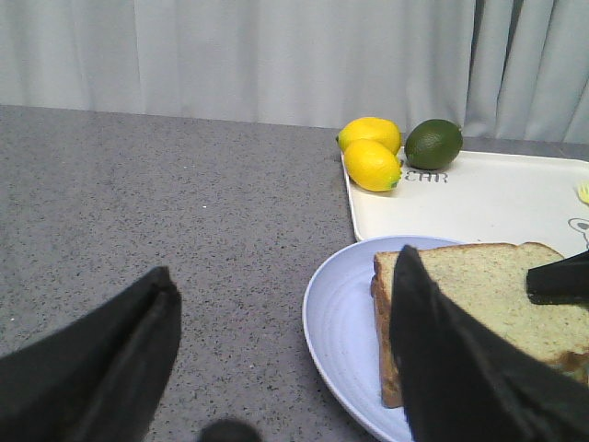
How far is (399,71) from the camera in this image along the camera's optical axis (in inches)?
27.96

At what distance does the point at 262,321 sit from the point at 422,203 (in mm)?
273

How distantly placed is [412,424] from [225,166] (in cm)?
51.7

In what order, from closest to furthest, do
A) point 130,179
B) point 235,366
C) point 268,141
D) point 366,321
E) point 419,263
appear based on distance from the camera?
1. point 419,263
2. point 235,366
3. point 366,321
4. point 130,179
5. point 268,141

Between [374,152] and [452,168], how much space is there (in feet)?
0.52

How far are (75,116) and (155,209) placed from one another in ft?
1.04

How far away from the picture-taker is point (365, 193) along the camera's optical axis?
55.5 centimetres

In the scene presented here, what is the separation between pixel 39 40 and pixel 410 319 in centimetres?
74.5

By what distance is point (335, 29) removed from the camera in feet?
2.21

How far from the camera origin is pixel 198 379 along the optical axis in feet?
1.01

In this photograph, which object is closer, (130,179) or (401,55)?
(130,179)

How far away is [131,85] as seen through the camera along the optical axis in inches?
27.69

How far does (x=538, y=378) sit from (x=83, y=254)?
414 mm

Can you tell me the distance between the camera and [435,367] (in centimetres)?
9.0

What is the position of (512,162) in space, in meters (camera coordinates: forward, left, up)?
(0.665, -0.317, 0.056)

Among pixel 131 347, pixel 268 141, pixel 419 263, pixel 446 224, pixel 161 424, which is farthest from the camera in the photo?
pixel 268 141

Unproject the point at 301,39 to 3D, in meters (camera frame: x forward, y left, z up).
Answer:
(0.680, -0.009, 0.242)

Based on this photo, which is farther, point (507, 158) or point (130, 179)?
point (507, 158)

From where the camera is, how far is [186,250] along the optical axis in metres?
0.43

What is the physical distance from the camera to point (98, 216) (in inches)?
18.47

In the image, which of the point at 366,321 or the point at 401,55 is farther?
the point at 401,55

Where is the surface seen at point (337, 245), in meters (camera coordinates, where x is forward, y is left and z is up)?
(0.458, -0.043, -0.046)

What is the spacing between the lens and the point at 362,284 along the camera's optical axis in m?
0.39
